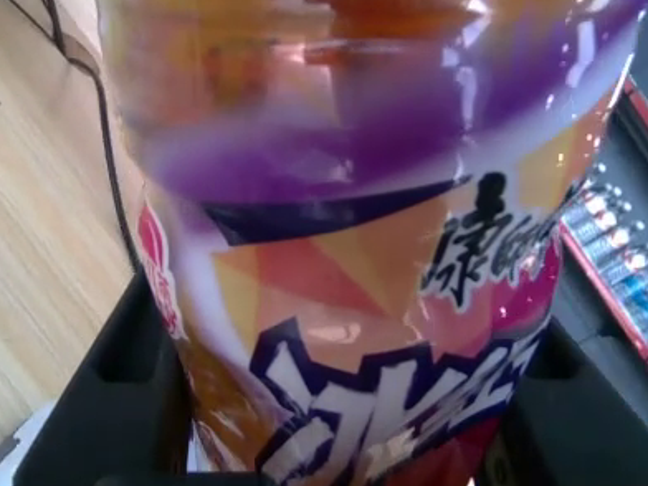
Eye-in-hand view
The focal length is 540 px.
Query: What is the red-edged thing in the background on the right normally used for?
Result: Holding and displaying drinks
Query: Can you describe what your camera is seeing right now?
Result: A drink with a shiny orange and purple label printed with Chinese characters fills most of the view, with black gripper fingers on either side of it. A light wood-grain surface with a dark cable is on the left. On the right, rows of bottles stand on a red-edged shelf in the background.
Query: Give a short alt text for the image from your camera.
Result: Close-up of a bottled drink between black gripper fingers
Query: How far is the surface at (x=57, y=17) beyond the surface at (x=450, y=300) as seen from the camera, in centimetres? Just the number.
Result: 34.0
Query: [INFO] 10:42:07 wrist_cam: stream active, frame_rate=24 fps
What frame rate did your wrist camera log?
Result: The wrist camera logged a frame rate of 24 fps.
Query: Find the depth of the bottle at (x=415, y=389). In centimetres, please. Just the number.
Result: 7.1
